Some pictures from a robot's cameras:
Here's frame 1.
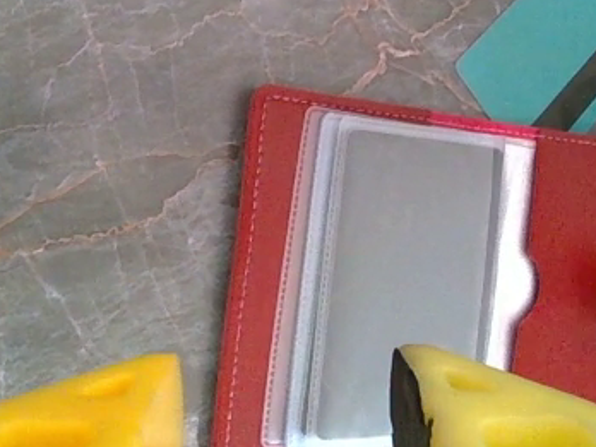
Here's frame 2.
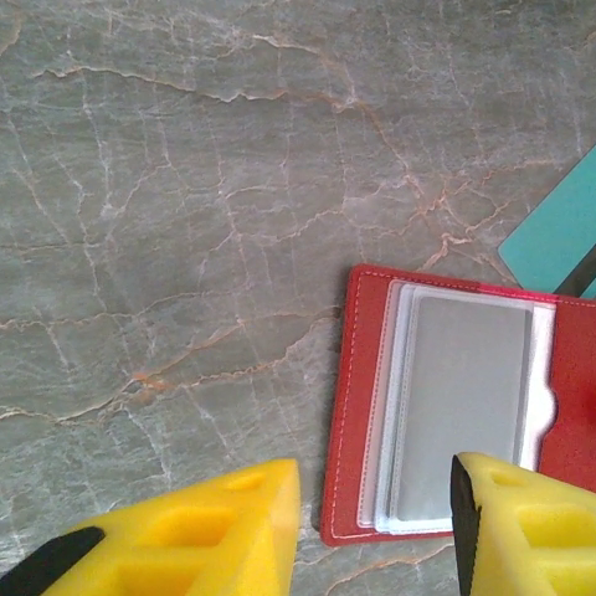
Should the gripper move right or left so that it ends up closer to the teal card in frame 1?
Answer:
Right
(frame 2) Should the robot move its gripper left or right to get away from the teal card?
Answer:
Left
